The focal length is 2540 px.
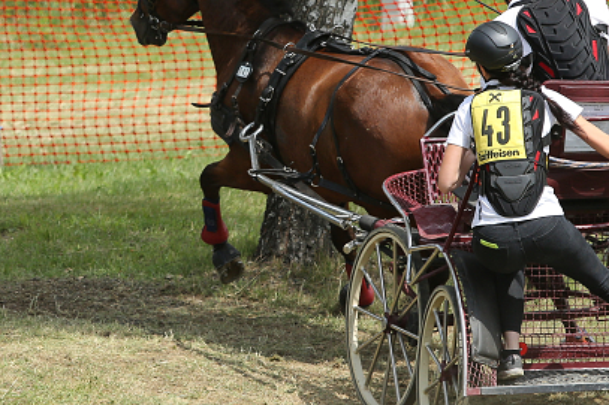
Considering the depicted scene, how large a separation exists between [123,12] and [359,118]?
65.0 ft

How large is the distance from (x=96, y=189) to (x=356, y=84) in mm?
8467

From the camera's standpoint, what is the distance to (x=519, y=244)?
8.97 meters

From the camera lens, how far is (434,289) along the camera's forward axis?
9.92 meters

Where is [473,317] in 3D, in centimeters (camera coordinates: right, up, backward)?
(60, -41, -904)

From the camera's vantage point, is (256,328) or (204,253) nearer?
(256,328)

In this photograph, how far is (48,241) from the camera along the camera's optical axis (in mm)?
16878

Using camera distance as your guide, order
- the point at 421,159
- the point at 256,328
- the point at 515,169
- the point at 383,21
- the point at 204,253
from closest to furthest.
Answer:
the point at 515,169, the point at 421,159, the point at 256,328, the point at 204,253, the point at 383,21

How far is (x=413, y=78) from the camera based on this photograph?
1138cm

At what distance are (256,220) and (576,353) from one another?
771 cm

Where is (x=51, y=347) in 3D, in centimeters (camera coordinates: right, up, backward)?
(-125, -72, -1251)

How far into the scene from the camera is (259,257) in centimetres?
1525

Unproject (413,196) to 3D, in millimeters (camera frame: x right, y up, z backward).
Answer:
(475, 26, -11063)

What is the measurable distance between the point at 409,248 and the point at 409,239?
0.12ft

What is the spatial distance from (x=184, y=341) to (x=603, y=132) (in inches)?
163

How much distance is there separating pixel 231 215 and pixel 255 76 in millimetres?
4536

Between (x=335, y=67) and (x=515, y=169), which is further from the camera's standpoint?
(x=335, y=67)

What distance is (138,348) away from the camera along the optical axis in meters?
12.6

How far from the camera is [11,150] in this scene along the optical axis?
76.0ft

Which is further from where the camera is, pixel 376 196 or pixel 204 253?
pixel 204 253

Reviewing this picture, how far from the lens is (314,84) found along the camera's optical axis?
1230 centimetres

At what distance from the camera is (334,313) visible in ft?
45.2

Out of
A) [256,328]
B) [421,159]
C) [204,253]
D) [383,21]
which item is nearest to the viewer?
[421,159]
